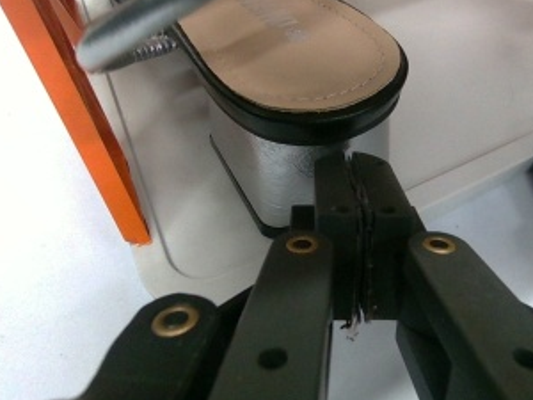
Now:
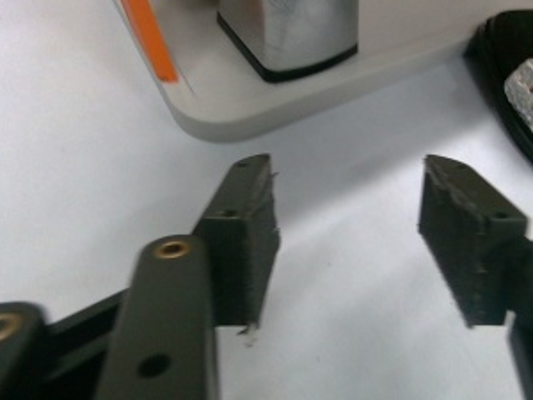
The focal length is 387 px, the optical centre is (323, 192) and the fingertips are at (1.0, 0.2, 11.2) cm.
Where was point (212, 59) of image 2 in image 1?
[200, 200]
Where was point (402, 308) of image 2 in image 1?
out of view
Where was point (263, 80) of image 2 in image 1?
[261, 234]
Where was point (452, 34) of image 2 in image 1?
[515, 149]
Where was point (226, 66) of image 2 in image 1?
[217, 209]
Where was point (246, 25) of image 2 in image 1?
[240, 168]
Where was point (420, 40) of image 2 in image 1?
[471, 159]
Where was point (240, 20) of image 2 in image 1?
[234, 161]
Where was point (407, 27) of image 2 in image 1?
[455, 139]
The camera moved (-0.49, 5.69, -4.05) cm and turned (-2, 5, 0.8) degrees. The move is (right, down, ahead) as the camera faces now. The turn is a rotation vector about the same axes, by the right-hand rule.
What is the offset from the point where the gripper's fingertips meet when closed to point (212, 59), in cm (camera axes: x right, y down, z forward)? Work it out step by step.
Same point in image 1: (200, 200)
Lens distortion: small
Without the rotation = (200, 200) rotated by (2, -5, -0.8) degrees = (162, 189)
Shift in y = 189 - 59 = 130 px
Pixels from centre = 189 - 192 = -3 px
Depth = (focal length * move down - pixels from centre * move ahead) / shift = (387 * 5.69 - (-3) * (-4.05)) / 130 = (2202.03 - 12.15) / 130 = 2189.88 / 130 = 16.8 cm
Right of the camera = (x - centre x) * depth / focal length = (212 - 323) * 16.8 / 387 = -4.8 cm
Down from the camera = (y - centre y) * depth / focal length = (59 - 192) * 16.8 / 387 = -5.8 cm
From the fingertips = (right, down, depth) - fingertips = (-4.8, -5.8, 16.8) - (1.0, 0.2, 11.2) = (-5.8, -6.0, 5.6) cm
Between the fingers? no
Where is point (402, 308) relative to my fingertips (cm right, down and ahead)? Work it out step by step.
Same point in image 1: out of view, so can't triangulate
Depth ≈ 13.1 cm
Right of the camera = (x - centre x) * depth / focal length = (402 - 323) * 13.1 / 387 = 2.7 cm
Down from the camera = (y - centre y) * depth / focal length = (308 - 192) * 13.1 / 387 = 3.9 cm
From the fingertips = (right, down, depth) - fingertips = (2.7, 3.9, 13.1) - (1.0, 0.2, 11.2) = (1.7, 3.7, 1.9) cm
Between the fingers? no
